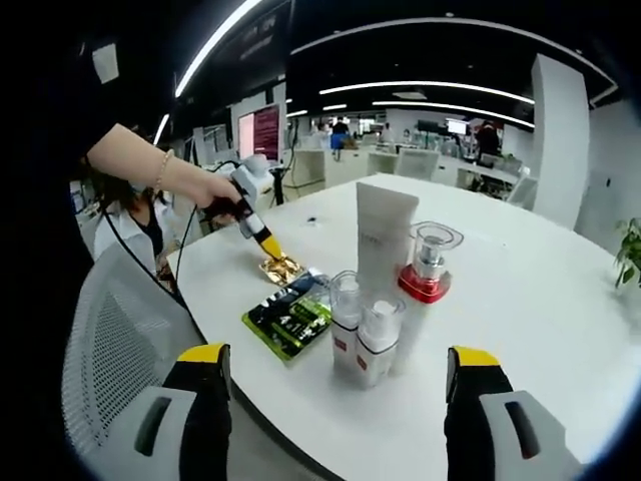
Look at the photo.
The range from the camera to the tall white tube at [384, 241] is 17.0 cm.
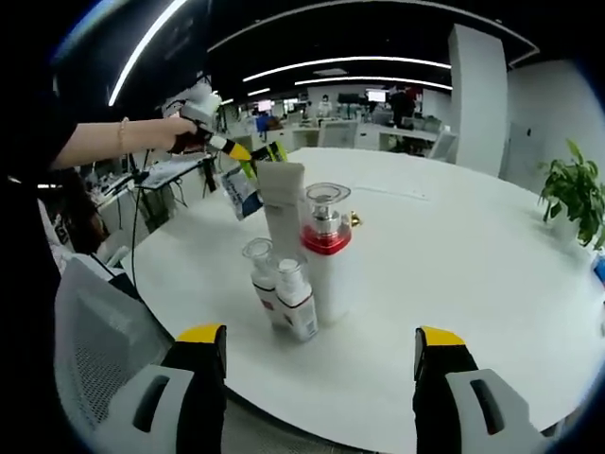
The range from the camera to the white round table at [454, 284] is 26.1 cm.
